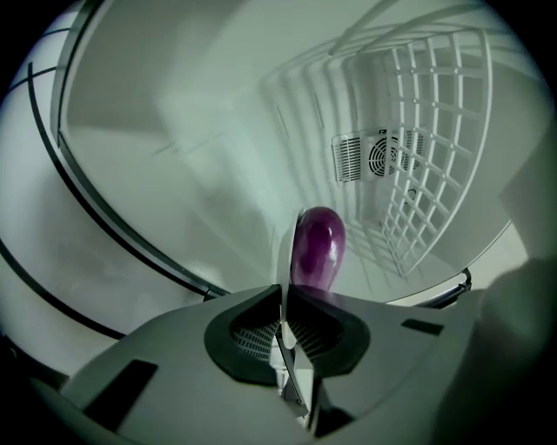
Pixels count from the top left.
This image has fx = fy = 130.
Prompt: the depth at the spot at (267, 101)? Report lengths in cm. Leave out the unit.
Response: 15.5

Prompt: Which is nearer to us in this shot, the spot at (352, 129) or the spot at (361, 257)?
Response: spot at (352, 129)

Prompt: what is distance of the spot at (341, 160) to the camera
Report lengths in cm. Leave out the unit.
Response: 22.0

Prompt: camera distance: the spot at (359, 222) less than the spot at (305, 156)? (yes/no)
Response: no

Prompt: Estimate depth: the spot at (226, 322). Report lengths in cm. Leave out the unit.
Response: 5.4

